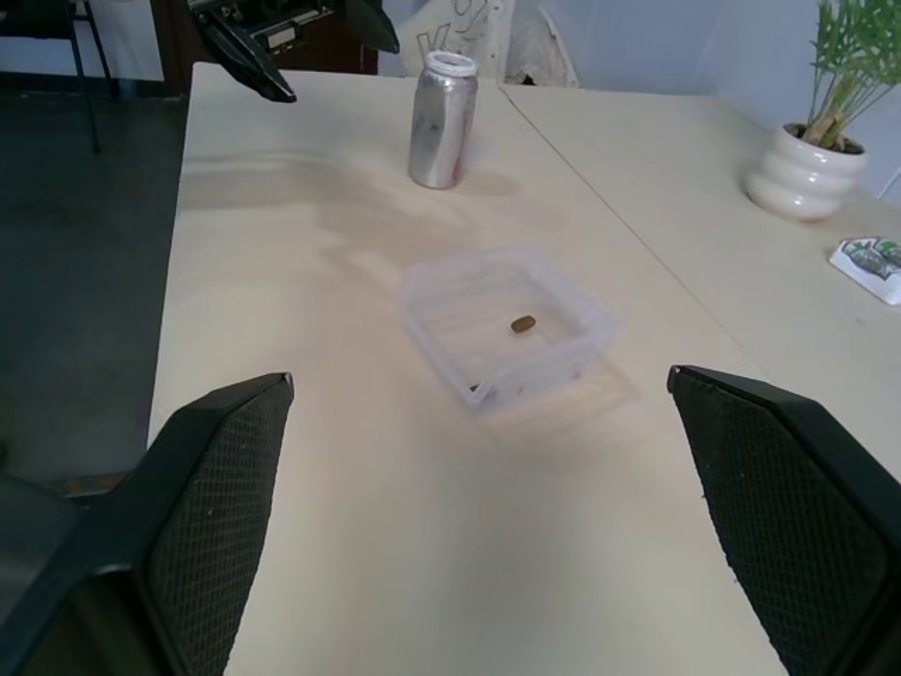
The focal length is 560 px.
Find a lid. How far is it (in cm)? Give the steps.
Position in the image: (452, 64)
Opposite edges: (426, 58), (476, 70)
Apparent size = √((476 - 426)² + (70 - 58)²) = 51 px
Actual size ≈ 4.2 cm
Depth = focal length · actual size / apparent size = 560 · 4.2 / 51 = 46.1 cm
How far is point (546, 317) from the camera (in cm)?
39.7
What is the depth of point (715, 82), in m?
0.90
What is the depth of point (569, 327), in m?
0.39
